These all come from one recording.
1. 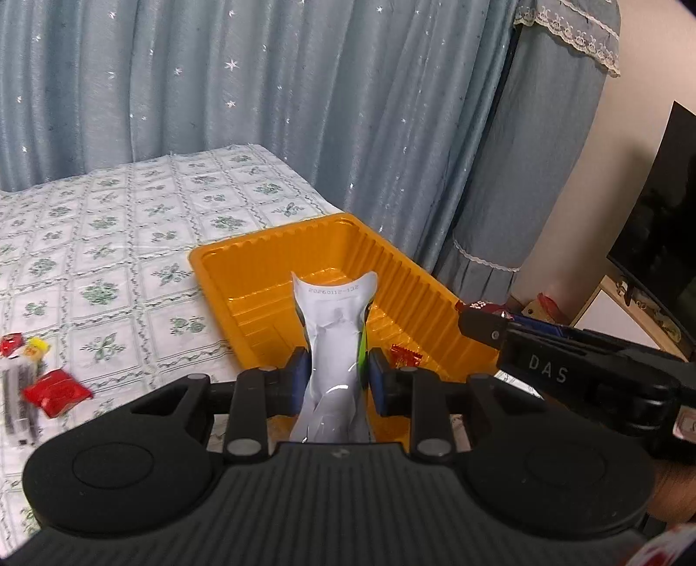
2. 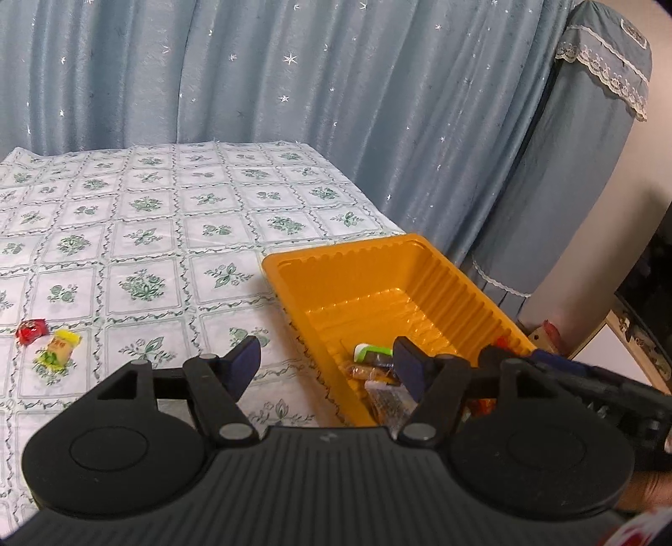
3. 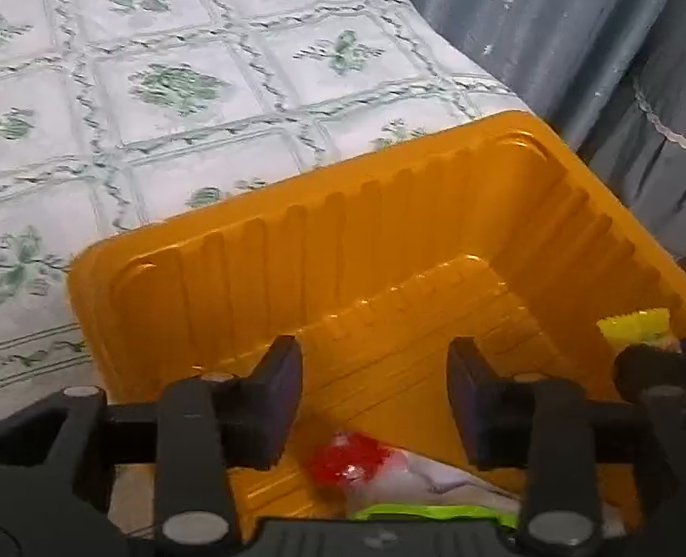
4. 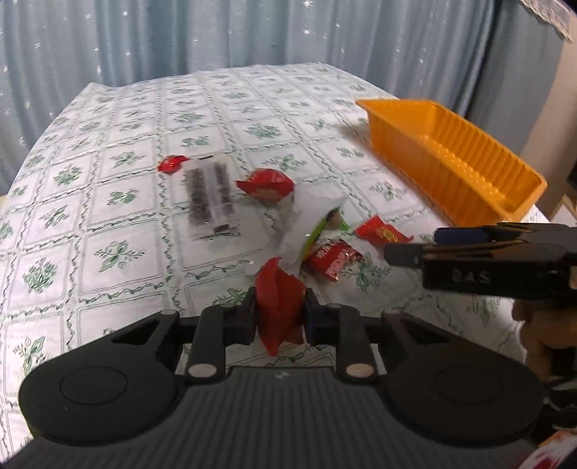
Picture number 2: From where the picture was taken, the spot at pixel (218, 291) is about 32cm away.
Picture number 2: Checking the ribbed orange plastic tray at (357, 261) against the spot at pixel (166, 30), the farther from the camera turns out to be the spot at pixel (166, 30).
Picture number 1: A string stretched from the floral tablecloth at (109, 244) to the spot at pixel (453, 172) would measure 125cm.
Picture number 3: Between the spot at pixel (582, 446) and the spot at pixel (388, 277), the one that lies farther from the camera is the spot at pixel (388, 277).
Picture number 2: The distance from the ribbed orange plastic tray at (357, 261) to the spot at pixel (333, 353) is 10cm.
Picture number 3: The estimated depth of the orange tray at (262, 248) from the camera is 22cm.
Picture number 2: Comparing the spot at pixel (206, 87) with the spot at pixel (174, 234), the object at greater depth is the spot at pixel (206, 87).
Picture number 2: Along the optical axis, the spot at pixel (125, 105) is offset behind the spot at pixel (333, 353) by 22cm.
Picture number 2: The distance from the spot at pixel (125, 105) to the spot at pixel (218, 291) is 54cm.
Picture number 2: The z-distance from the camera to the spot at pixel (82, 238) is 31cm.
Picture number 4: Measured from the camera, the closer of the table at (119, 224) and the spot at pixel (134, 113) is the table at (119, 224).
